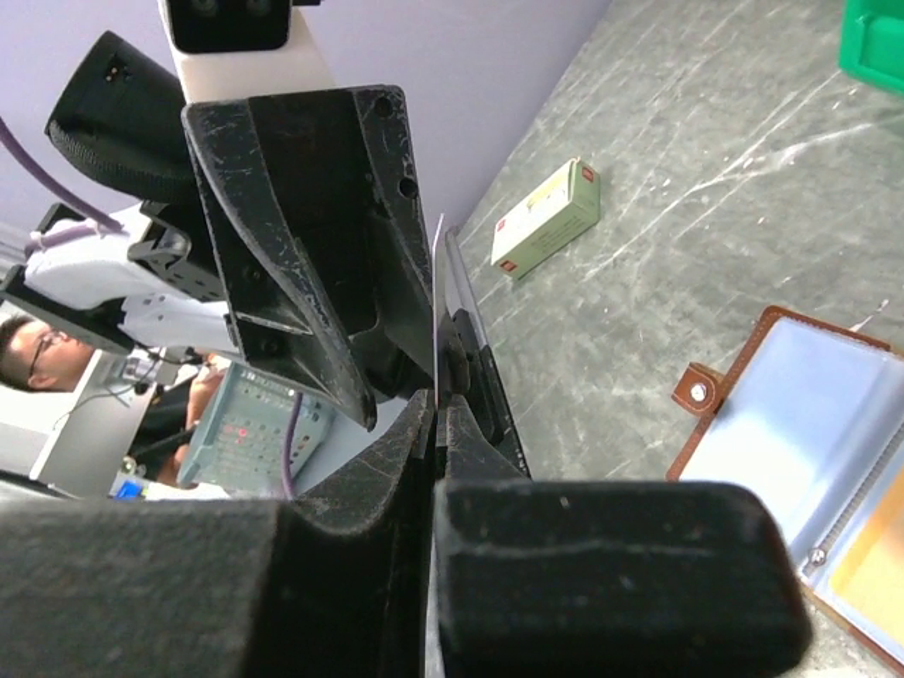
The fingertips would come level with the card holder at pixel (801, 423) after a forward move of 0.039 meters.
Measured at the fingertips, my distance to the small pale-green box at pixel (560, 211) is 0.338 meters.
Relative to the gripper, the card holder at pixel (801, 423) is on the right.
